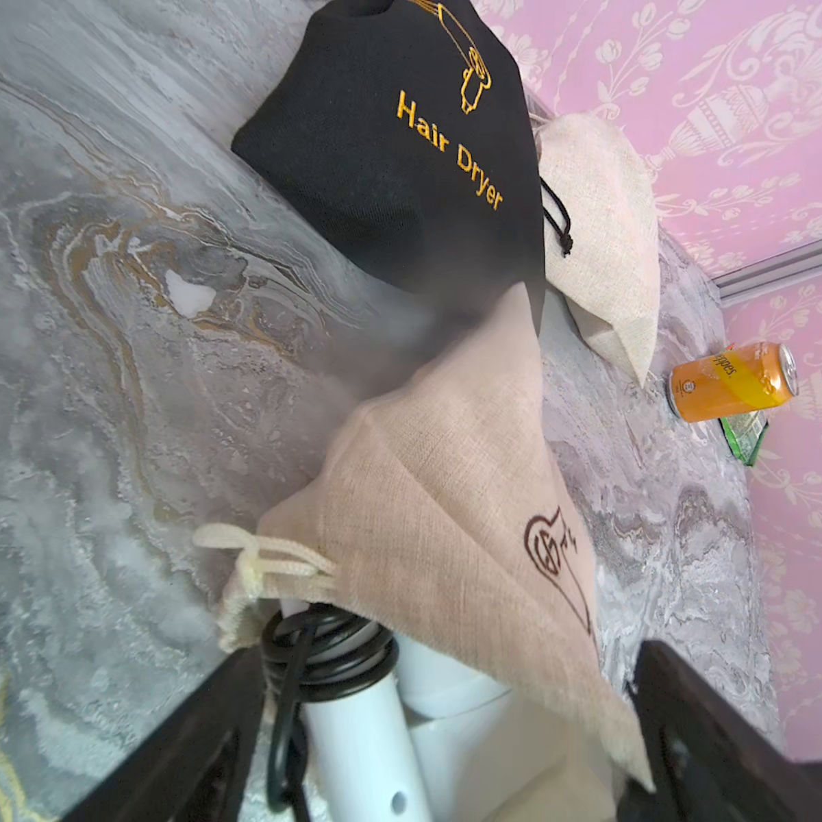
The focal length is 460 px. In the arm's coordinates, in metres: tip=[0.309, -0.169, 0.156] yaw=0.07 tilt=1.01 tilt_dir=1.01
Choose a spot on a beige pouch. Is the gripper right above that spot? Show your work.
Beige pouch: at (592, 166)
Where the gripper would land: (293, 623)
Error right in the image ≈ 0.231 m
Error up in the image ≈ 0.305 m
Image right, in the arm's axes = (cos(yaw), sin(yaw)) = (cos(0.07), sin(0.07)) = (0.998, 0.070)
Image up, in the arm's axes = (-sin(yaw), cos(yaw)) = (-0.070, 0.998)
Move = error right × image right + error up × image up = 0.231 × (0.998, 0.070) + 0.305 × (-0.070, 0.998) = (0.209, 0.321) m
New position = tip + move = (0.309, -0.169) + (0.209, 0.321) = (0.518, 0.152) m
Distance to move = √(0.209² + 0.321²) = 0.383 m
Lined up (within 0.02 m)? 0.383 ≥ 0.02, so no
